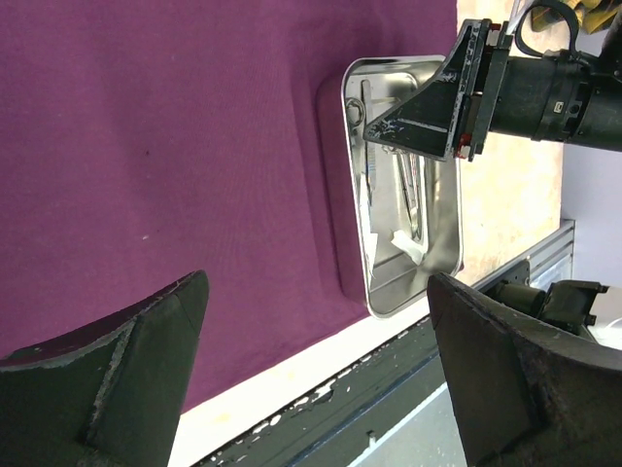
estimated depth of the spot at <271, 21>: 300 millimetres
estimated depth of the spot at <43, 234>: 230 millimetres
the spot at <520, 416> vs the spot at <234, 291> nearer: The spot at <520, 416>
